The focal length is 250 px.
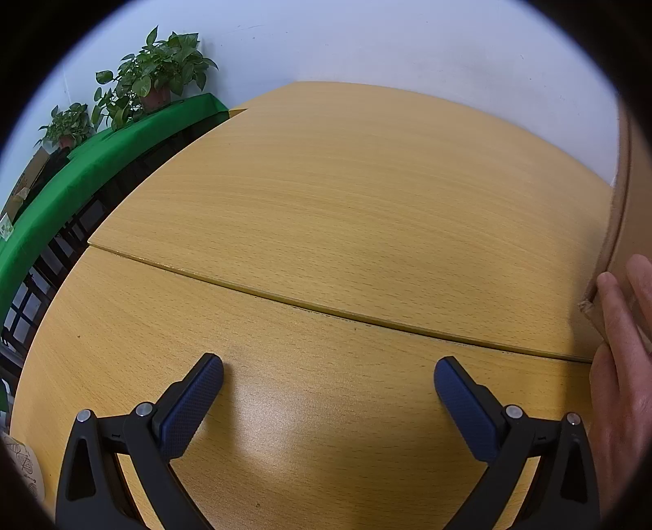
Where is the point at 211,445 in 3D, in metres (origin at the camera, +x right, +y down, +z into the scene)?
(-0.053, 0.075, 0.088)

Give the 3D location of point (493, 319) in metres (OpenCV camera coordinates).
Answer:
(0.097, 0.022, 0.122)

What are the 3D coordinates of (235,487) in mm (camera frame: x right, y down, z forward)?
(-40, 90, 77)

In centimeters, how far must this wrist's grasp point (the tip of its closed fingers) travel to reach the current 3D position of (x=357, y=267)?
4.9

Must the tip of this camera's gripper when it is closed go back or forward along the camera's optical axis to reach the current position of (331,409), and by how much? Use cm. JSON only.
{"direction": "back", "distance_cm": 2.9}

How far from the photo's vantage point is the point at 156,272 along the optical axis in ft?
0.473

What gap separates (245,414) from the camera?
0.098 meters

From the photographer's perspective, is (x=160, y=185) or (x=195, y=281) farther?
(x=160, y=185)

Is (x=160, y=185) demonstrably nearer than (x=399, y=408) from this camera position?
No

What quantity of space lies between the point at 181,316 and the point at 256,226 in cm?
8.1

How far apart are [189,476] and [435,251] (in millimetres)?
190

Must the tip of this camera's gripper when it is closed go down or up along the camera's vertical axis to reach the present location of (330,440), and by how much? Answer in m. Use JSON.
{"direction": "down", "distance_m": 0.034}

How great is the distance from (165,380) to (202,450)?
4.1 centimetres

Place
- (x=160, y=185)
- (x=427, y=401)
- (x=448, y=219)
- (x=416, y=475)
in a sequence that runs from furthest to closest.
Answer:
(x=160, y=185) → (x=448, y=219) → (x=427, y=401) → (x=416, y=475)

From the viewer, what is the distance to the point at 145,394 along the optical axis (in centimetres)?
9.7

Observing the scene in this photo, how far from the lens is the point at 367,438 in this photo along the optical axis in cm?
9.3

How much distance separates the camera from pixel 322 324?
12.5 cm

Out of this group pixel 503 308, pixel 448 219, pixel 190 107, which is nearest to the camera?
pixel 503 308

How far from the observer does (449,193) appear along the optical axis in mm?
199

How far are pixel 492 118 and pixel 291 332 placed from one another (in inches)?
30.71

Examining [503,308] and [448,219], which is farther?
[448,219]

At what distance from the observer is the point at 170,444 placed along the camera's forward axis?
0.055 meters

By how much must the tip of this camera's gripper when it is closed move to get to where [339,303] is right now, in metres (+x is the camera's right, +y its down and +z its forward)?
(0.007, -0.023, 0.001)

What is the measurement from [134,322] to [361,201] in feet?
0.597

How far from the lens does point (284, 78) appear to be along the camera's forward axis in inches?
24.23

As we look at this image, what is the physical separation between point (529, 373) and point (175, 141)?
1057 millimetres

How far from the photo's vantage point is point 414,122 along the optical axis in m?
0.332
